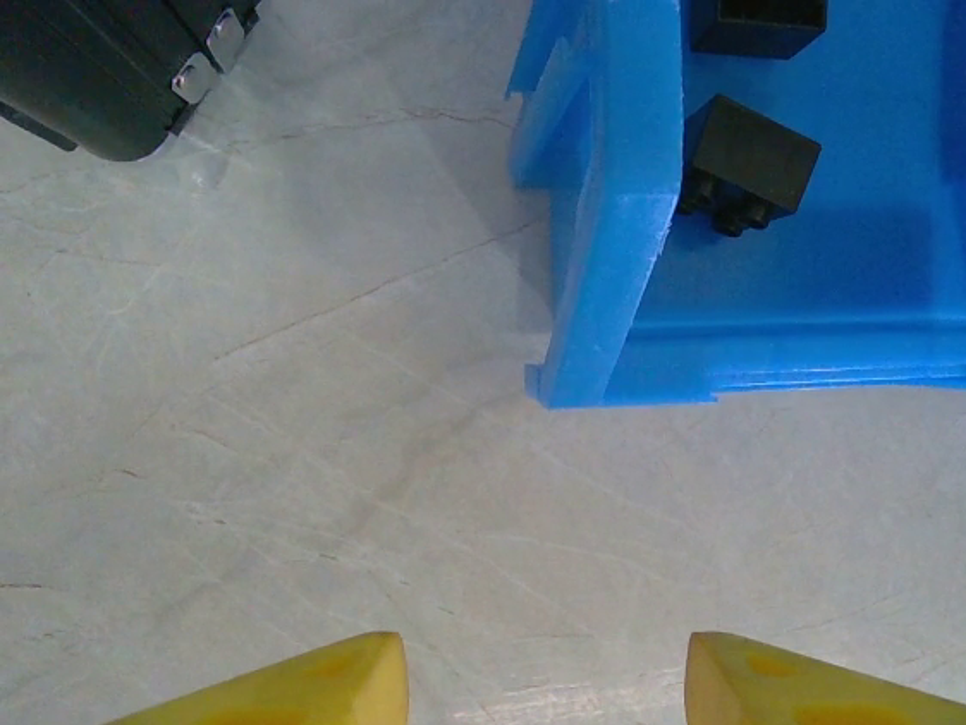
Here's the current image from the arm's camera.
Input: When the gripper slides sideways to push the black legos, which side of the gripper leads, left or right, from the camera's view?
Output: right
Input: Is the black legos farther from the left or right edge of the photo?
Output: left
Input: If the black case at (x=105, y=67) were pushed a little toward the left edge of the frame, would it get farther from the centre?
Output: yes
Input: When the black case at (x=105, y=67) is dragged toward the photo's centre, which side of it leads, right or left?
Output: right
